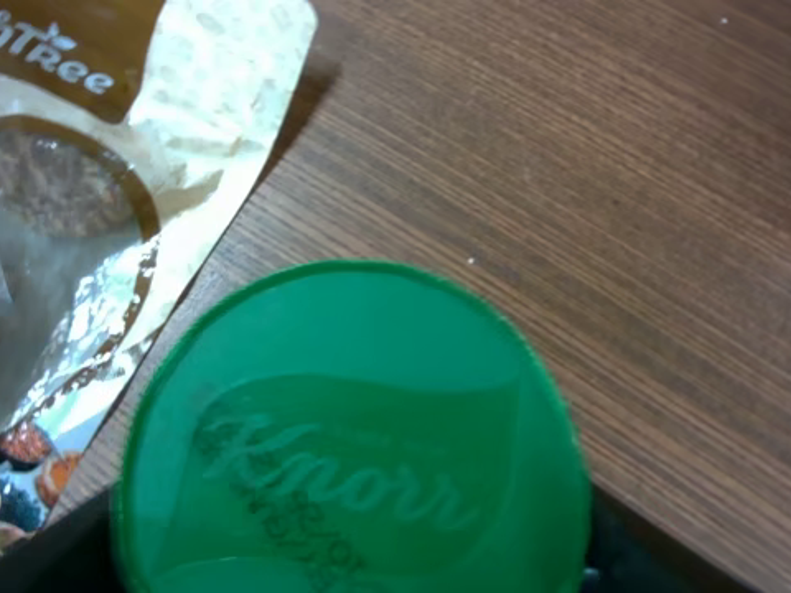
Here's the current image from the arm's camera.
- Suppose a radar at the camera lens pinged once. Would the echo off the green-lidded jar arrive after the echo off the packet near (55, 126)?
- No
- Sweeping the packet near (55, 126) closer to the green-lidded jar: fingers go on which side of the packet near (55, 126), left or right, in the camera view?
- Left
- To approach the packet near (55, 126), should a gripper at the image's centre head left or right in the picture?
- Left
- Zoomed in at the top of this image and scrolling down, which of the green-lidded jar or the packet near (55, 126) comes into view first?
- The packet
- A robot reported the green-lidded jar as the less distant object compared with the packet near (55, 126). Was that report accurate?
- Yes
